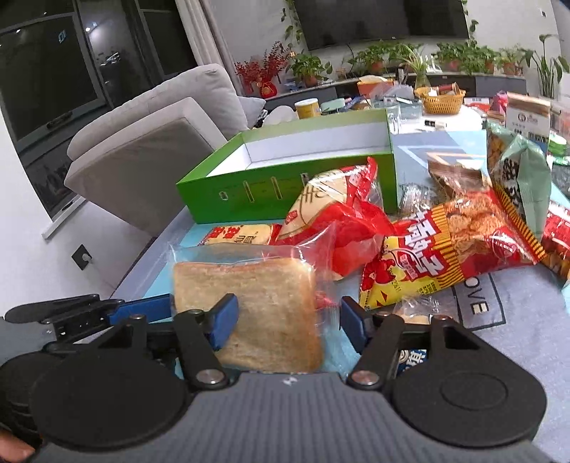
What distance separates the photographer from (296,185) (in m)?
0.279

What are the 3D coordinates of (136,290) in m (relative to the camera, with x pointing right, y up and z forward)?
(-0.188, -0.067, 0.285)

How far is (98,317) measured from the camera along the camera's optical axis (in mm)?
144

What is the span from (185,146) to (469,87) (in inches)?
98.40

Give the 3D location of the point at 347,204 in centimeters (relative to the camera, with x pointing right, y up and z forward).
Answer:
(4.2, 2.3, 18.6)

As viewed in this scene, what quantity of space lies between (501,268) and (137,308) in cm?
24.8

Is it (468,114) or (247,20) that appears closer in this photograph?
(468,114)

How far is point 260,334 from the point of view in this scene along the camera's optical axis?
129 millimetres

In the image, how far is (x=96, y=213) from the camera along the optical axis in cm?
100.1

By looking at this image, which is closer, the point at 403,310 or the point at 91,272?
the point at 403,310

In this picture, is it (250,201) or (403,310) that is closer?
(403,310)

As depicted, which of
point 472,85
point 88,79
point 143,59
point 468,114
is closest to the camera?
point 468,114

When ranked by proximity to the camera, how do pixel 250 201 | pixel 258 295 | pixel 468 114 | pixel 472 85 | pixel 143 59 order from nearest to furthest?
1. pixel 258 295
2. pixel 250 201
3. pixel 468 114
4. pixel 143 59
5. pixel 472 85

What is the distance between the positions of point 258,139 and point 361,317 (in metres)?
0.440

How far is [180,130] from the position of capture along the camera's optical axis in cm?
48.1

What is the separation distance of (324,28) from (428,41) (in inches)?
38.42

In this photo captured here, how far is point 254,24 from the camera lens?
6.102 ft

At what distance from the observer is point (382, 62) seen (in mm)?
1839

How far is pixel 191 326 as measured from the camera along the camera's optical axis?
0.082 metres

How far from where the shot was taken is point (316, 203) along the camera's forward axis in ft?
0.610

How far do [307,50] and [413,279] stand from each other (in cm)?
250.8

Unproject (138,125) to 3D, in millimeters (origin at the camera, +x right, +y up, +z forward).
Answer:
(-349, 257, 505)

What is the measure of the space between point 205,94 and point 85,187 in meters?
0.475
